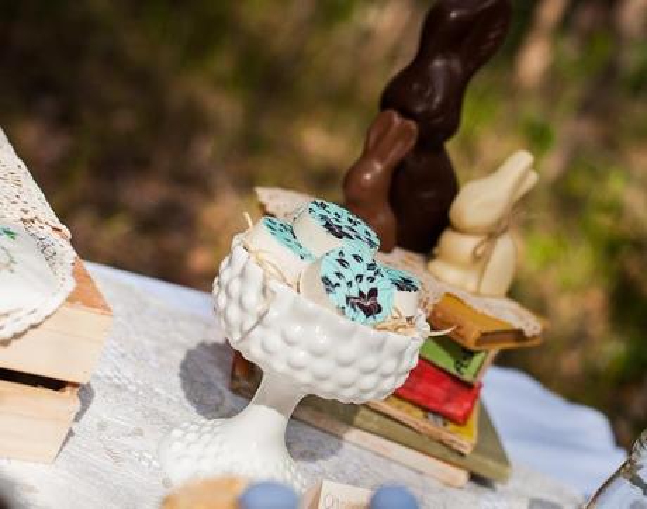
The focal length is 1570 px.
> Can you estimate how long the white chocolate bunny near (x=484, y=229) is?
~0.12 m
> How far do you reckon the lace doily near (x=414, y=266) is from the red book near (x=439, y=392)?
~0.10 m
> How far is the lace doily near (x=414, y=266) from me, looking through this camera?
~1.23 m
